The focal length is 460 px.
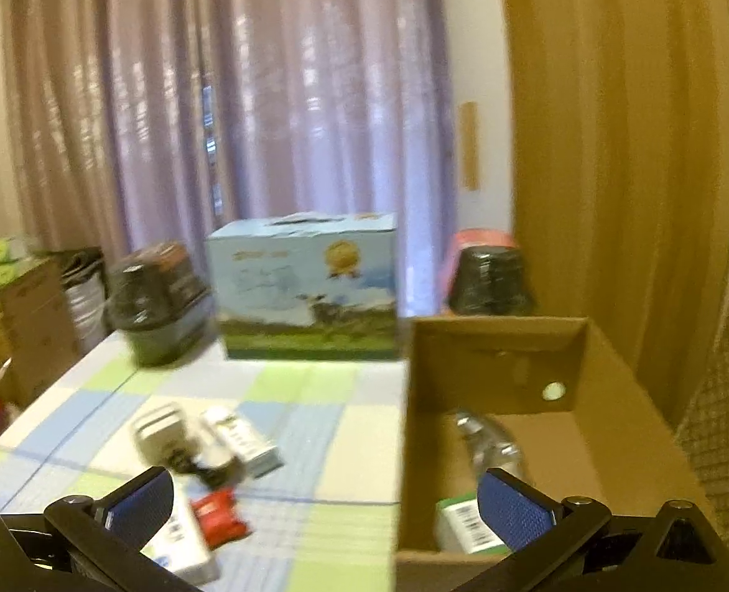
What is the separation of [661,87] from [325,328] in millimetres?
741

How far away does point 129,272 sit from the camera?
2.097ft

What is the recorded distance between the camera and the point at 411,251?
1.599 m

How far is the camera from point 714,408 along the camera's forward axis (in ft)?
2.235

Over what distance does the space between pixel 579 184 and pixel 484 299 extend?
1.083 ft

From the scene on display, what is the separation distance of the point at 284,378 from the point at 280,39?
1.288m

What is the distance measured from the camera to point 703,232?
734 mm

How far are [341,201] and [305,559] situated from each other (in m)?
1.332

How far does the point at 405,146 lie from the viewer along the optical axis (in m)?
1.481

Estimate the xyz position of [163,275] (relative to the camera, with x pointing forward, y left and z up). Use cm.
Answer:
(66.9, 30.6, 3.7)

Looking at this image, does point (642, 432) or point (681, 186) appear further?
point (681, 186)

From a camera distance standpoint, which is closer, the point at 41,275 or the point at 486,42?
the point at 486,42

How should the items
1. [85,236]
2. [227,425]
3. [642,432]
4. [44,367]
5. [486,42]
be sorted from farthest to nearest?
[85,236]
[44,367]
[486,42]
[227,425]
[642,432]

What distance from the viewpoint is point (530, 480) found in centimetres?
43.4

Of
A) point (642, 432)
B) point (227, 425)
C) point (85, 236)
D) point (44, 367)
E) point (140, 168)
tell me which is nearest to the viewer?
point (642, 432)

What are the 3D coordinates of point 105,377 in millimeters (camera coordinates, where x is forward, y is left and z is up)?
(673, 424, -124)

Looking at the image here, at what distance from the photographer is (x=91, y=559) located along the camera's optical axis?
0.186 ft

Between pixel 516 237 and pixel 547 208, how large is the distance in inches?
3.00

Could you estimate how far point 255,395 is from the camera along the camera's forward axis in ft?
2.020

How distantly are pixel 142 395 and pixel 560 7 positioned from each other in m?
0.921

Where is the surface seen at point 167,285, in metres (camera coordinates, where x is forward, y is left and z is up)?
(0.677, 0.302, 0.022)

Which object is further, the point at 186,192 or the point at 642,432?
the point at 186,192

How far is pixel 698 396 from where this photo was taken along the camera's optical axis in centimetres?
73.8
